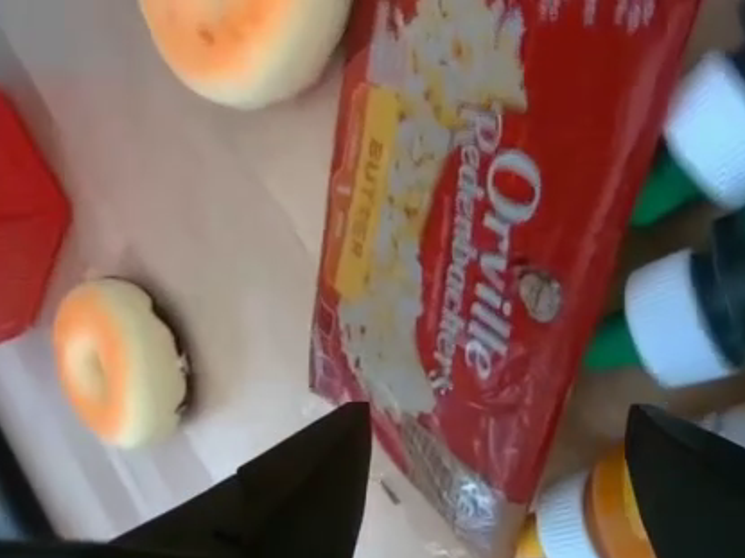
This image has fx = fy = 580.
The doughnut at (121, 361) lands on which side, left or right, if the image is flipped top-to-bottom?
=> left
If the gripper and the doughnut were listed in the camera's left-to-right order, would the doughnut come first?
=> yes
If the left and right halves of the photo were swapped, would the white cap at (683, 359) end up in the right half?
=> no
